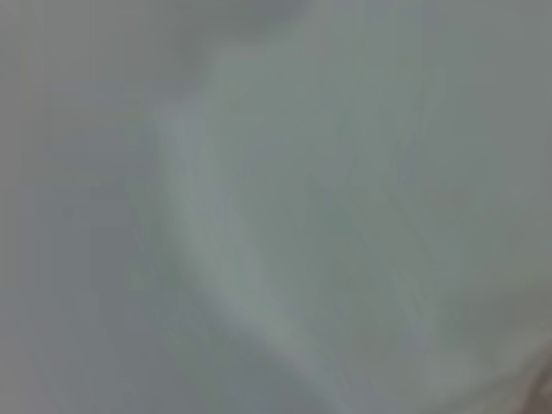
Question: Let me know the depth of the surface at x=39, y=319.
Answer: 18.2 centimetres

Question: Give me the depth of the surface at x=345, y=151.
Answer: 19.6 centimetres

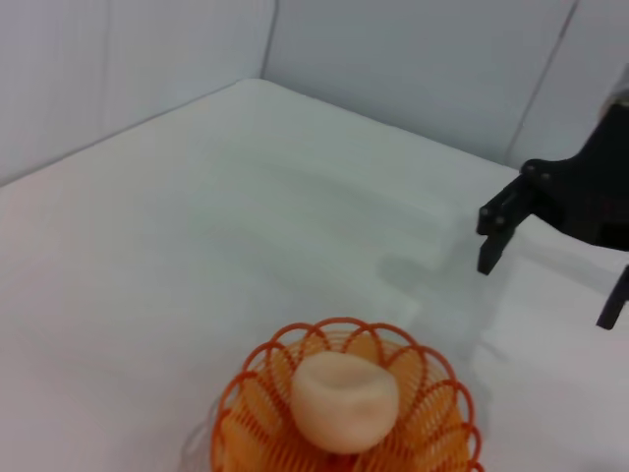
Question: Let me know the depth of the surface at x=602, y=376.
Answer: 49.0 centimetres

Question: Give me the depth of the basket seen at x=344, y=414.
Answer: 31.5 centimetres

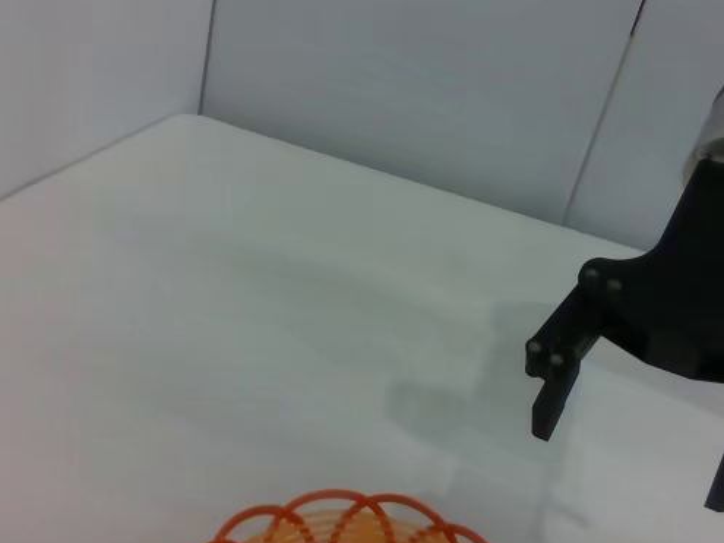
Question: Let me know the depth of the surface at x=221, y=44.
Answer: 88.5 centimetres

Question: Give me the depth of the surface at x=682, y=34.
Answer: 79.5 centimetres

